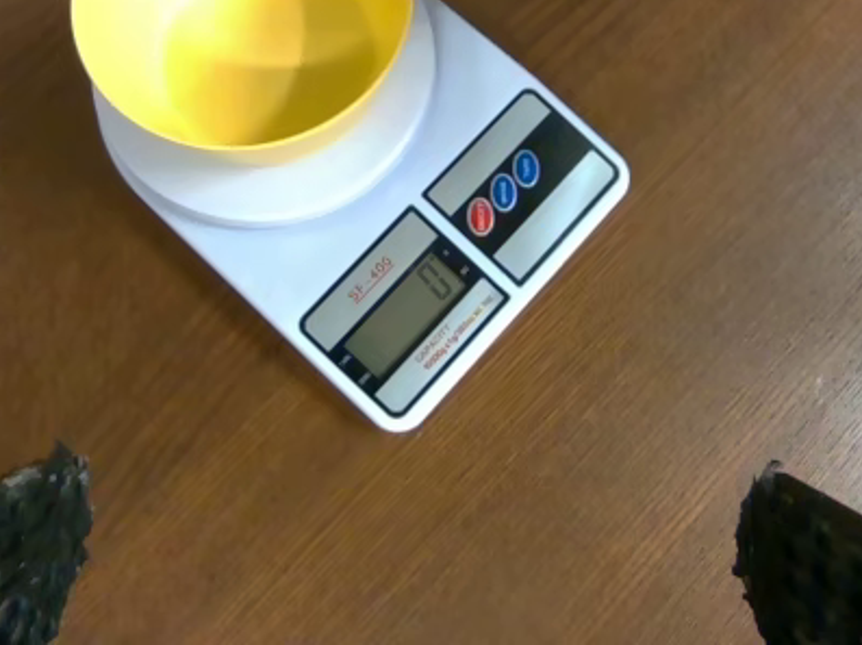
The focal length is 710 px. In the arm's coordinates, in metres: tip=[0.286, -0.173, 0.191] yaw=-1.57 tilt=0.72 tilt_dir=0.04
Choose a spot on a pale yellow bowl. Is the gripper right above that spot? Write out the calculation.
Pale yellow bowl: at (244, 5)
Where the gripper would land: (434, 467)
Offset right in the picture ≈ -0.080 m
Offset up in the picture ≈ 0.184 m
Picture right, in the arm's axes = (cos(yaw), sin(yaw)) = (cos(-1.57), sin(-1.57)) = (0.001, -1.000)
Picture up, in the arm's axes = (-sin(yaw), cos(yaw)) = (1.000, 0.001)
Move = offset right × picture right + offset up × picture up = -0.080 × (0.001, -1.000) + 0.184 × (1.000, 0.001) = (0.184, 0.080) m
Goal = tip + move = (0.286, -0.173) + (0.184, 0.080) = (0.470, -0.093) m
Length of the move = √(0.184² + 0.080²) = 0.201 m
Lined up (within 0.02 m)? 0.201 ≥ 0.02, so no
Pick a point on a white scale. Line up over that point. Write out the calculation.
White scale: at (467, 255)
Where the gripper would land: (434, 467)
Offset right in the picture ≈ 0.013 m
Offset up in the picture ≈ 0.085 m
Picture right, in the arm's axes = (cos(yaw), sin(yaw)) = (cos(-1.57), sin(-1.57)) = (0.001, -1.000)
Picture up, in the arm's axes = (-sin(yaw), cos(yaw)) = (1.000, 0.001)
Move = offset right × picture right + offset up × picture up = 0.013 × (0.001, -1.000) + 0.085 × (1.000, 0.001) = (0.085, -0.013) m
Goal = tip + move = (0.286, -0.173) + (0.085, -0.013) = (0.371, -0.186) m
Length of the move = √(0.085² + (-0.013)²) = 0.086 m
Lined up to begin with (within 0.02 m)? 0.086 ≥ 0.02, so no
